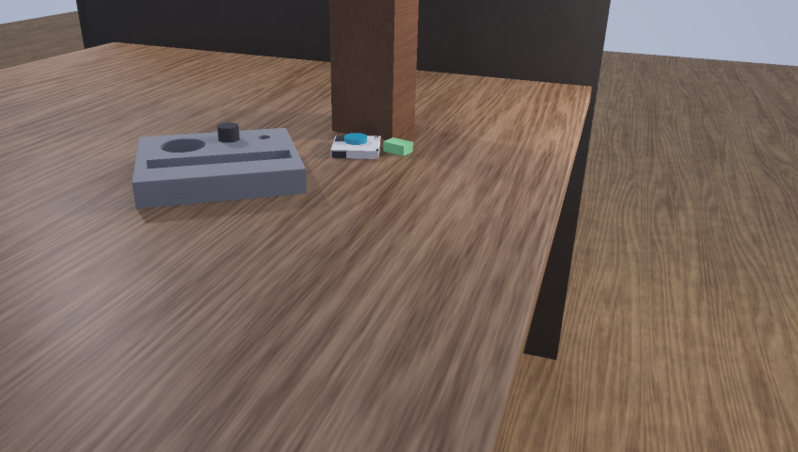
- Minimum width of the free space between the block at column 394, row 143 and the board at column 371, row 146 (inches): 0.2 inches
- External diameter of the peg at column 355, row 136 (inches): 1.2 inches
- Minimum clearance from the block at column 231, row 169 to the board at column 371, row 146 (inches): 2.0 inches
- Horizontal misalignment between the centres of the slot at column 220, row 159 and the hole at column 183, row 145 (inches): 2.8 inches
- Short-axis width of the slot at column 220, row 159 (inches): 1.2 inches
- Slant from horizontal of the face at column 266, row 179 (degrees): 90°
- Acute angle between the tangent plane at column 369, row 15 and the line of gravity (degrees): 0°
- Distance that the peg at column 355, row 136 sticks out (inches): 0.3 inches
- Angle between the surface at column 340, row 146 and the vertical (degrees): 87°
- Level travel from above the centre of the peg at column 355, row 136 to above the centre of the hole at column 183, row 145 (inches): 8.7 inches
